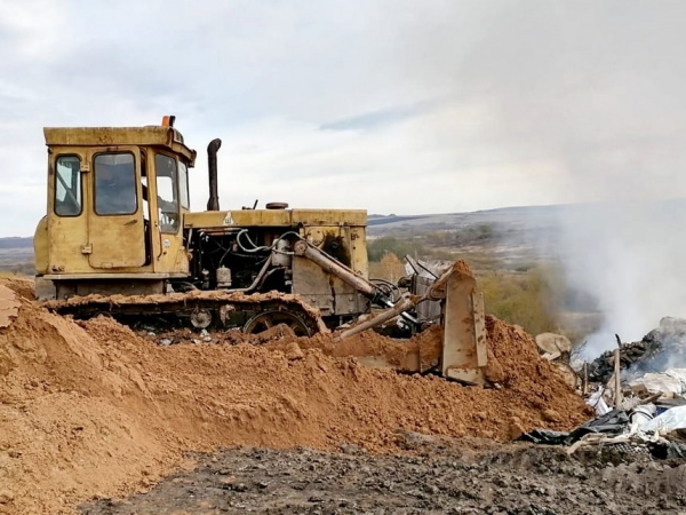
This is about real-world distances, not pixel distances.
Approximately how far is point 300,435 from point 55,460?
2.10m

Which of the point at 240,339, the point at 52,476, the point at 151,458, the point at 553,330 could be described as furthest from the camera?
the point at 553,330

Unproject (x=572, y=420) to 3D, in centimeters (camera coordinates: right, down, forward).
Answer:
(211, 150, 667)

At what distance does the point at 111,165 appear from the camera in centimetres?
834

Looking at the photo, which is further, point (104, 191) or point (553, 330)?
point (553, 330)

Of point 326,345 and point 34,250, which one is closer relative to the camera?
point 326,345

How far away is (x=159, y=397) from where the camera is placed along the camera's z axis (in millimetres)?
5743

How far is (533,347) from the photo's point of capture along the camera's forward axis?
739cm

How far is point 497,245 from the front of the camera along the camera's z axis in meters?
30.0

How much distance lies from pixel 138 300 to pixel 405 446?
3.70 m

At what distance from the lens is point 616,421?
634 cm

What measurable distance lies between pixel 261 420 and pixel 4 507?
233cm

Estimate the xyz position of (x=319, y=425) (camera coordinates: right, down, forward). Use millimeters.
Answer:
(-198, 1411, 6105)

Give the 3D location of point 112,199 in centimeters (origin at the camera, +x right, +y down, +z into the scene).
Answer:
(-265, -66, 832)

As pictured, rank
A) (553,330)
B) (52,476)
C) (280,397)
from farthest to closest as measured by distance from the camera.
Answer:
(553,330), (280,397), (52,476)

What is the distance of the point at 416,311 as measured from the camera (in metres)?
8.21

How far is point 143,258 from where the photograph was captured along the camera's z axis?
834 cm

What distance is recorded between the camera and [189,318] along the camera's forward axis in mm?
8382

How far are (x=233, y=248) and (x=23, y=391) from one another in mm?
4706

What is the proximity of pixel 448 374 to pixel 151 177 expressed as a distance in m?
4.09

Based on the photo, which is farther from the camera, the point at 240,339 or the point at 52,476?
the point at 240,339

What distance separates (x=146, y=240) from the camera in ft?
27.6

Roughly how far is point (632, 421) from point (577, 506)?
2.37m
